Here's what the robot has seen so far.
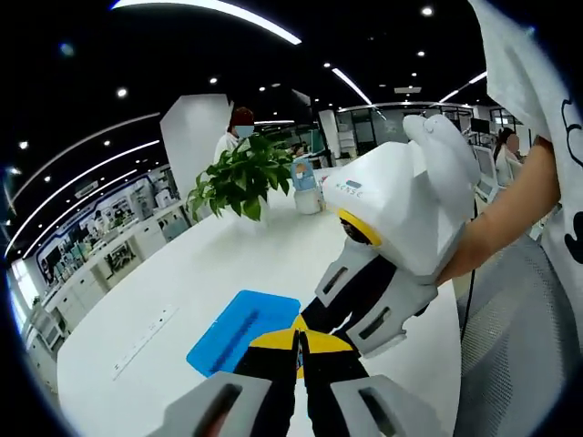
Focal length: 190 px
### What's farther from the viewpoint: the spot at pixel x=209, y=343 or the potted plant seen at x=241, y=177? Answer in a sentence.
As for the spot at pixel x=209, y=343 and the potted plant seen at x=241, y=177, the farther away is the potted plant seen at x=241, y=177.

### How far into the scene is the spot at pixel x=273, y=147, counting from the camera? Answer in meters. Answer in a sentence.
By my estimate, the spot at pixel x=273, y=147 is 0.595 m from the camera.

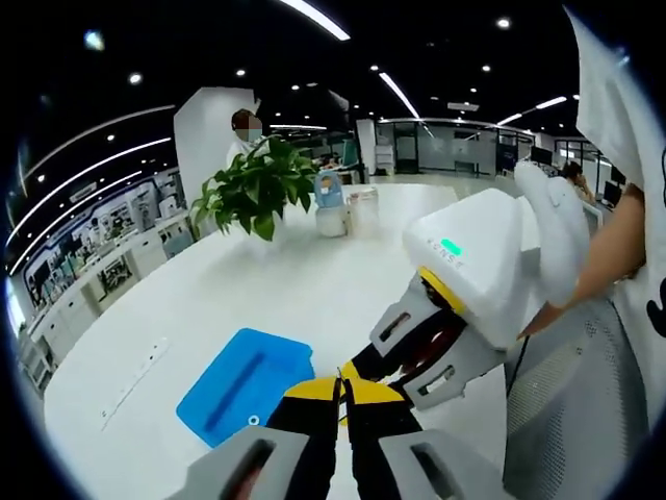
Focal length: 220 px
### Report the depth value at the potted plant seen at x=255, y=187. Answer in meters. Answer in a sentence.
By my estimate, the potted plant seen at x=255, y=187 is 0.467 m from the camera.

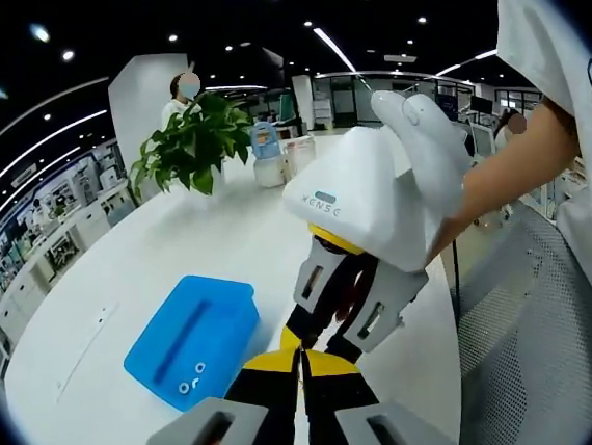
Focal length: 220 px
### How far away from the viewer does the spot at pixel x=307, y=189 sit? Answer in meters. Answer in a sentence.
Seen from the camera, the spot at pixel x=307, y=189 lies at a depth of 0.087 m.

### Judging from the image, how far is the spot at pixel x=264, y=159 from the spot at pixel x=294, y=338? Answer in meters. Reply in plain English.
Straight-line distance, the spot at pixel x=264, y=159 to the spot at pixel x=294, y=338: 0.576 m.

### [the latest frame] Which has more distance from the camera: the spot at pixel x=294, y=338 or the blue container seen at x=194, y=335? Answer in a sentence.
Ranking the blue container seen at x=194, y=335 and the spot at pixel x=294, y=338 by depth, the farther comes out as the blue container seen at x=194, y=335.

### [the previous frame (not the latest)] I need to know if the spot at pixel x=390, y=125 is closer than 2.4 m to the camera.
Nope

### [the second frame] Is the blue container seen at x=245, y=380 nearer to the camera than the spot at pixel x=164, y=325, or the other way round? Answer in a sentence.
Comparing the spot at pixel x=164, y=325 and the blue container seen at x=245, y=380, the smaller distance from the camera belongs to the blue container seen at x=245, y=380.

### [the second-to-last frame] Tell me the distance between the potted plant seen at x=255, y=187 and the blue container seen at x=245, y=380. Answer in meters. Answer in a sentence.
Measured in 3D, the distance from the potted plant seen at x=255, y=187 to the blue container seen at x=245, y=380 is 0.414 m.

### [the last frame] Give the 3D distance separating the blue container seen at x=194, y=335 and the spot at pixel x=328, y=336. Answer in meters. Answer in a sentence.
The blue container seen at x=194, y=335 and the spot at pixel x=328, y=336 sit about 0.182 m from each other.

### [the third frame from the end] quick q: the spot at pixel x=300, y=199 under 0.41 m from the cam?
Nope

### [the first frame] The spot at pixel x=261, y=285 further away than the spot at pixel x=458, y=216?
Yep

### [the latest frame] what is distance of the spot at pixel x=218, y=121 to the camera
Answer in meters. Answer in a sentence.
The estimated depth of the spot at pixel x=218, y=121 from the camera is 0.514 m.

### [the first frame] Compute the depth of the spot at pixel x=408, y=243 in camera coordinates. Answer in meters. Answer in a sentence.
The z-distance from the camera to the spot at pixel x=408, y=243 is 0.070 m.

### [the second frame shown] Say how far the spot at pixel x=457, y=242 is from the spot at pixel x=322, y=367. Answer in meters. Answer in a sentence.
The 3D distance between the spot at pixel x=457, y=242 and the spot at pixel x=322, y=367 comes to 0.268 m.

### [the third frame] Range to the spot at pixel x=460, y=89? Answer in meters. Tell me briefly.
The depth of the spot at pixel x=460, y=89 is 3.602 m.

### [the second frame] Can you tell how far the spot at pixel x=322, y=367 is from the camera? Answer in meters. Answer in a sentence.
From where the picture was taken, the spot at pixel x=322, y=367 is about 0.284 m away.

